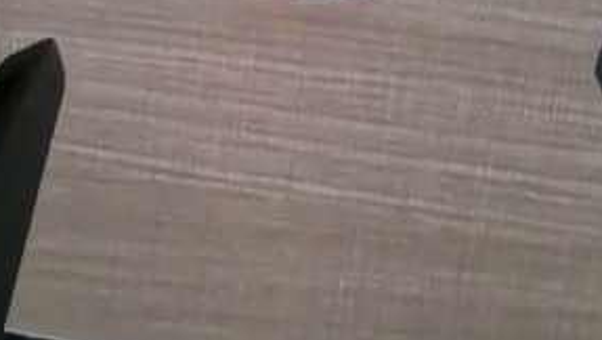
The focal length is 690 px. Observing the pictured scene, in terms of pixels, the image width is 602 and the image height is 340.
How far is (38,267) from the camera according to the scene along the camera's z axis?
0.711 feet

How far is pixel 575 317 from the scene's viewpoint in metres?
0.209

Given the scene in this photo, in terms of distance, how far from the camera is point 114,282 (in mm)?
215

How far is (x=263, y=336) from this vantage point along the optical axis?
0.213 metres

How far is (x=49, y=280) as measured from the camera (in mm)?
217

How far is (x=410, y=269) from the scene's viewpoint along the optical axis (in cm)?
21.2

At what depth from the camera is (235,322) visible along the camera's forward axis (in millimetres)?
214

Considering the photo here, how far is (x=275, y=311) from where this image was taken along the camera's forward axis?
21.3 centimetres
